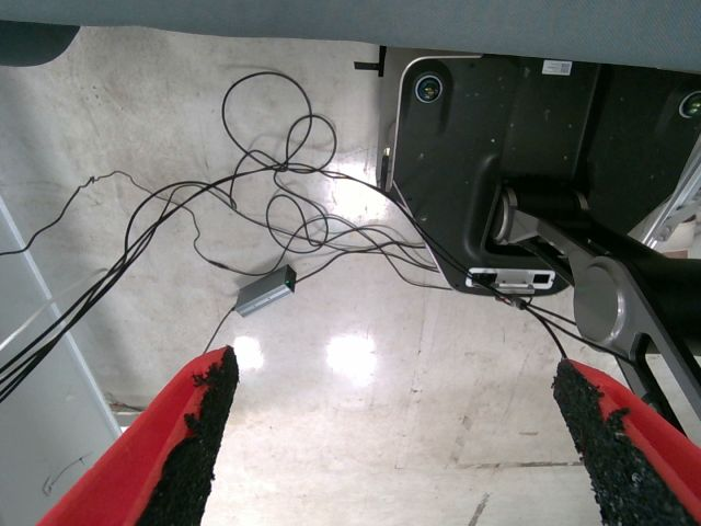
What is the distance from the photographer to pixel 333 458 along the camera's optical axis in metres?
2.172

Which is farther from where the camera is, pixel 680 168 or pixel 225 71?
pixel 225 71

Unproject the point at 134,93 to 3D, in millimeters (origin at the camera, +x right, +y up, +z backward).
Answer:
(-553, 429, -1043)

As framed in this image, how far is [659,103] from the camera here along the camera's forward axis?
806 mm

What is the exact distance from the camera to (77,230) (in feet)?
4.193

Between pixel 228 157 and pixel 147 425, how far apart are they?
1166 mm

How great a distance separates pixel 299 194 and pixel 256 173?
0.432 feet

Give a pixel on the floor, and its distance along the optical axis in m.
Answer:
(351, 362), 1.700 m

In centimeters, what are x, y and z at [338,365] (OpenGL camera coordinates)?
(-7.5, -39.5, -171.3)

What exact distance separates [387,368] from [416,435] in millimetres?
542

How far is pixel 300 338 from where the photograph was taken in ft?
5.264

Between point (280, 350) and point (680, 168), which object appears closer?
point (680, 168)

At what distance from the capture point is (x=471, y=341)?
164.0 cm

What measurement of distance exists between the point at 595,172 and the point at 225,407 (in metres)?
0.970

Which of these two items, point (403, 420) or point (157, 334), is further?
point (403, 420)

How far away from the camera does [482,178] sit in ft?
2.884

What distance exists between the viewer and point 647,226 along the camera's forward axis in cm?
118.2

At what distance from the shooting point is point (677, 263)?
517mm
